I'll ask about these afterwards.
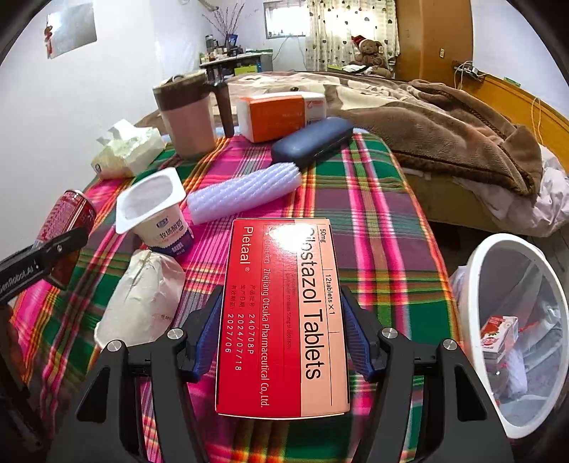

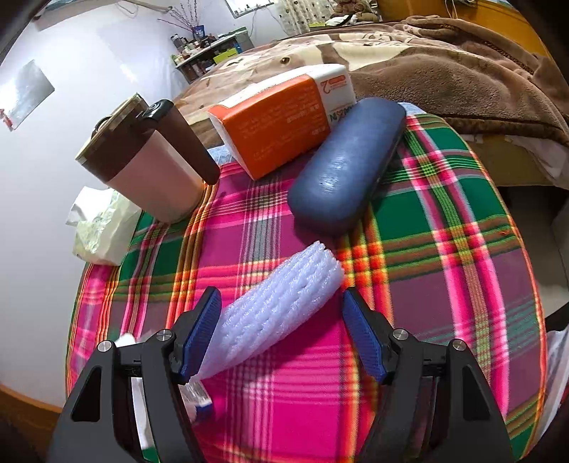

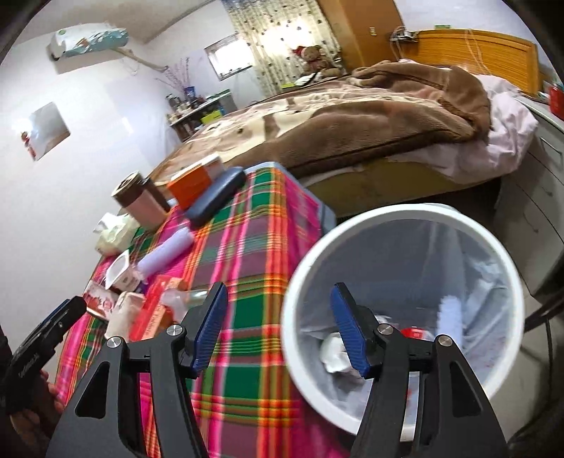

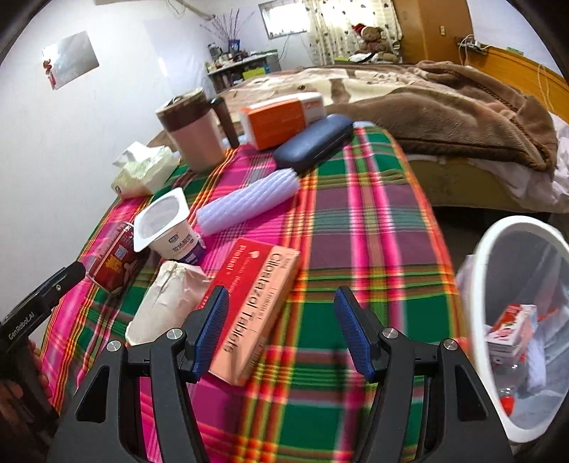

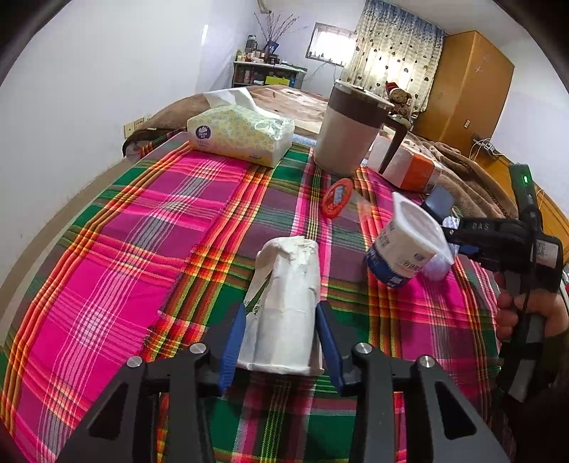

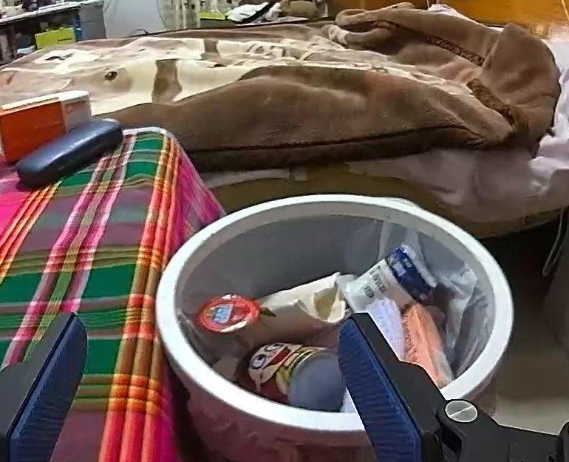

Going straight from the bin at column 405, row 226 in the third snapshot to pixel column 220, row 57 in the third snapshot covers 2871 mm.
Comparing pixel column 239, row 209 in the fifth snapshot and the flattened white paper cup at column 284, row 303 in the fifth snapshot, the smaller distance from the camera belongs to the flattened white paper cup at column 284, row 303 in the fifth snapshot.
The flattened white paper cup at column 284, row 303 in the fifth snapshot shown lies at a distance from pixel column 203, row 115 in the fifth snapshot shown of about 269 mm.
